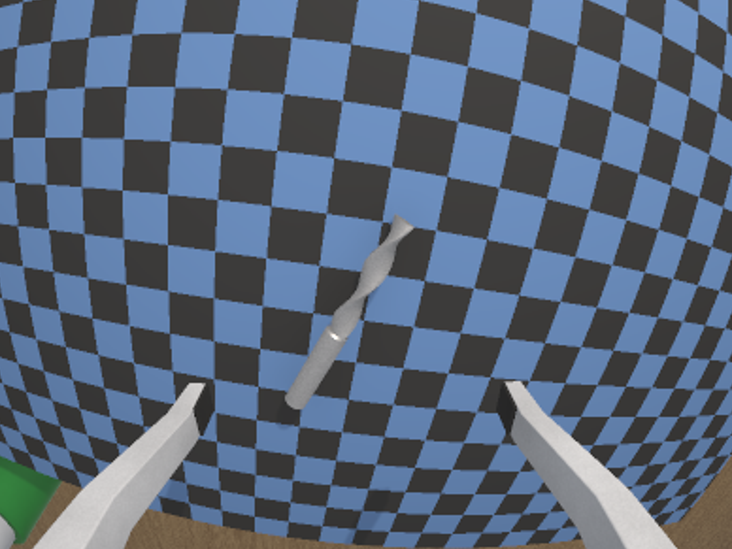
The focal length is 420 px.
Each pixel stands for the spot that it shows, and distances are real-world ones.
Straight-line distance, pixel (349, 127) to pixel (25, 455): 33.0 centimetres.
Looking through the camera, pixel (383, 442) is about 21.8 centimetres away.
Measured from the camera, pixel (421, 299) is 18.7 centimetres away.
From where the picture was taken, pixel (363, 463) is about 22.4 centimetres away.
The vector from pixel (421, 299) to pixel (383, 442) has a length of 8.8 centimetres.
